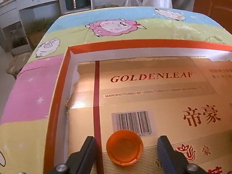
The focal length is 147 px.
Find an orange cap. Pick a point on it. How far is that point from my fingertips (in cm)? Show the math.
Where the fingertips would meet: at (127, 139), depth ≈ 13.1 cm
Orange cap: at (124, 147), depth ≈ 11.4 cm
Forward = object depth - fingertip depth = 11.4 - 13.1 = -1.7 cm
Right of the fingertips ≈ -0.2 cm
Down from the fingertips ≈ 0.2 cm
Distance = √(forward² + right² + down²) = √((-1.7)² + (-0.2)² + 0.2²) = 1.7 cm
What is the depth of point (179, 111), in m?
0.147
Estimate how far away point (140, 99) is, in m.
0.157
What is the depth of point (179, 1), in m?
1.186
